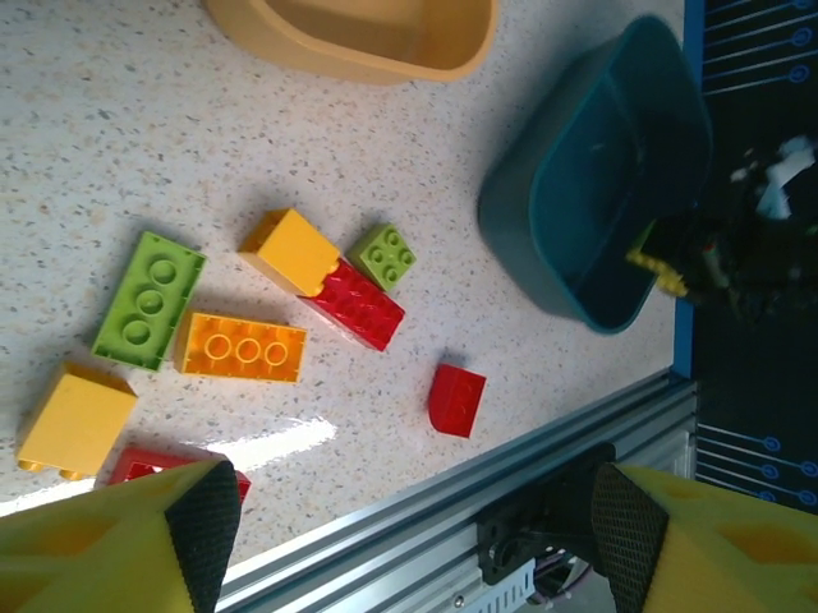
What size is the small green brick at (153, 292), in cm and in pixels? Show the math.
Actual span ~ 6.3 cm
Opposite edges: (124, 361), (175, 243)
Span in the image = sqrt((175 - 124)**2 + (361 - 243)**2) = 129 px
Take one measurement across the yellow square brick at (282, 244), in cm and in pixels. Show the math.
Actual span ~ 4.7 cm
Opposite edges: (258, 225), (323, 277)
Span in the image = sqrt((323 - 258)**2 + (277 - 225)**2) = 83 px
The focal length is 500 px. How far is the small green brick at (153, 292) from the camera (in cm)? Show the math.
Distance from the camera = focal length * actual span / span in the image = 500 * 6.3 / 129 = 24.4 cm
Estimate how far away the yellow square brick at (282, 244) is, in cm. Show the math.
Distance from the camera = focal length * actual span / span in the image = 500 * 4.7 / 83 = 28.3 cm
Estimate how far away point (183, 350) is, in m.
0.24
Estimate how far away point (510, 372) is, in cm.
42.8
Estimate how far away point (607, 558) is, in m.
0.09
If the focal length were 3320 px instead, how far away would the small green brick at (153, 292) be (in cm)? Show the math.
Distance from the camera = focal length * actual span / span in the image = 3320 * 6.3 / 129 = 162.1 cm
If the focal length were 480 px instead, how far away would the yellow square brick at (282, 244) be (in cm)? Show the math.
Distance from the camera = focal length * actual span / span in the image = 480 * 4.7 / 83 = 27.2 cm
